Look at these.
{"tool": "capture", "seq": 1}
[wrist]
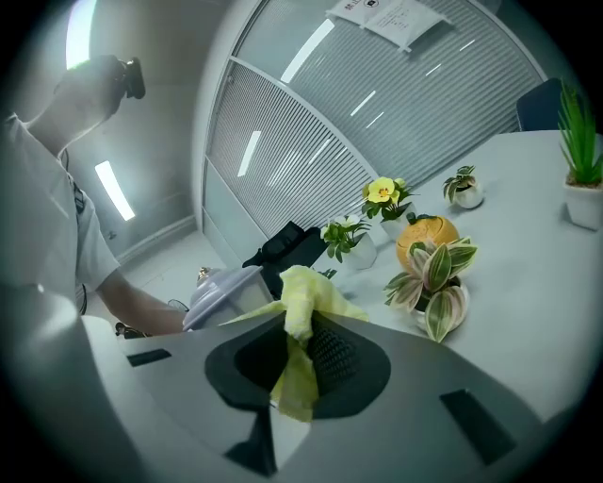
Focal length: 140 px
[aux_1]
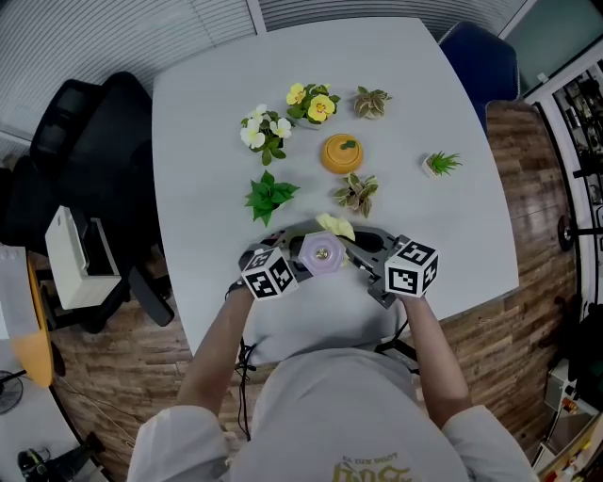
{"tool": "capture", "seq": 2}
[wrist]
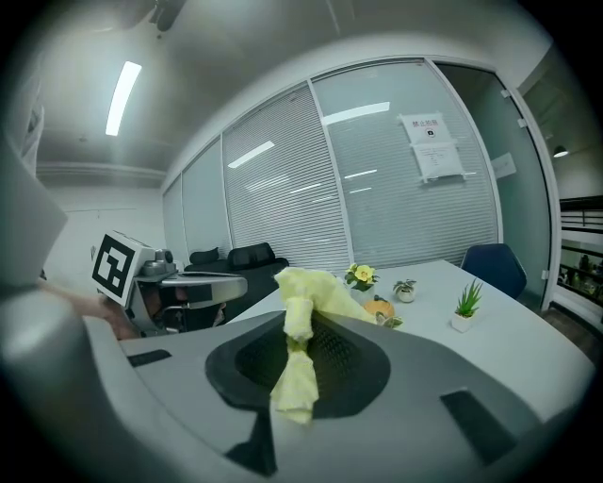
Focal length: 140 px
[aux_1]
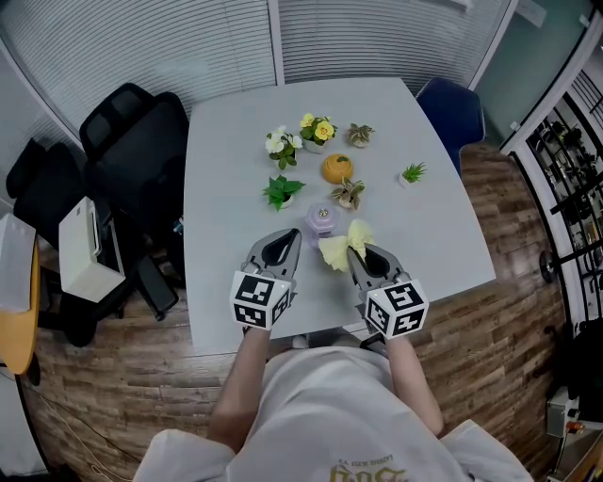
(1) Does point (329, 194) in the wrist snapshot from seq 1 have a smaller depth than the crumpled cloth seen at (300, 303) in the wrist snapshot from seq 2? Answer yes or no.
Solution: No.
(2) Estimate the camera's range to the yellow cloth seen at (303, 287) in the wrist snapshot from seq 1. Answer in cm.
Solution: 10.1
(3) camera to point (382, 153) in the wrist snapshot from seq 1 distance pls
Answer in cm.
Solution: 55.6
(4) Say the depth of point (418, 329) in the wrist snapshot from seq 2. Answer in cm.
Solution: 27.0
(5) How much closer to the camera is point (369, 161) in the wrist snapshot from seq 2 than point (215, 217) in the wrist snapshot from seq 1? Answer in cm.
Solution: 135.3
